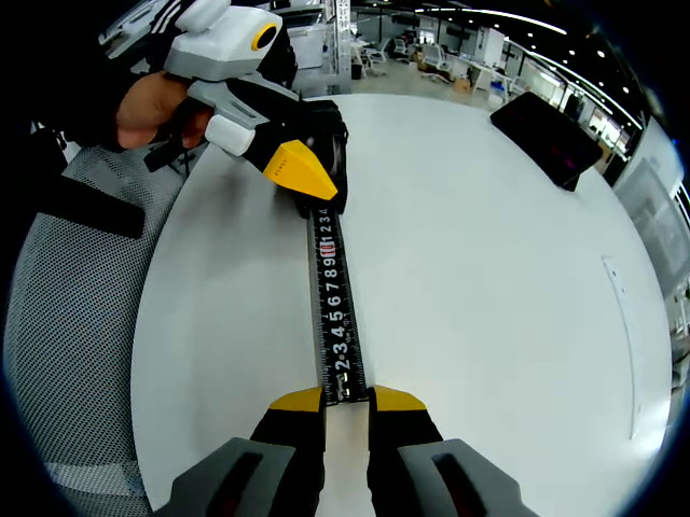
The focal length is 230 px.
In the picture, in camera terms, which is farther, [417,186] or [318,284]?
[417,186]

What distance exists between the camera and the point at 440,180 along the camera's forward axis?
0.720ft

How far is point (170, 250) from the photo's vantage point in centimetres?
18.2

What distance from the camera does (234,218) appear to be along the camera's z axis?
0.196 m

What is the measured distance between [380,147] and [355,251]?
0.168m

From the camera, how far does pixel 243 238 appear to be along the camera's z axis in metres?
0.182

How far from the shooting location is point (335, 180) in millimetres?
165

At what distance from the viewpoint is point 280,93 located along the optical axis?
16.9cm

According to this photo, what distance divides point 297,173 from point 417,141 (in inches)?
8.28

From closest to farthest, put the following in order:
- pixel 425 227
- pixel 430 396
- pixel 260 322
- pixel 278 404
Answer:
pixel 278 404, pixel 430 396, pixel 260 322, pixel 425 227

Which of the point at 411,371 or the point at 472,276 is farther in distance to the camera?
the point at 472,276

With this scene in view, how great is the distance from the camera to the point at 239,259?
172 millimetres

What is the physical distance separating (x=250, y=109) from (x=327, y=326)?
17.1cm

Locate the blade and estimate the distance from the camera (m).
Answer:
(334,302), 0.137 m

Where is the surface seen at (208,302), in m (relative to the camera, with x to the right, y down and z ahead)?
(-0.108, 0.022, 0.153)

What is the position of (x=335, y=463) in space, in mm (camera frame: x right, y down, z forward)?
(-7, 111, 99)

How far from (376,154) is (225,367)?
0.266 metres

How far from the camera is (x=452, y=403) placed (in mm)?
115
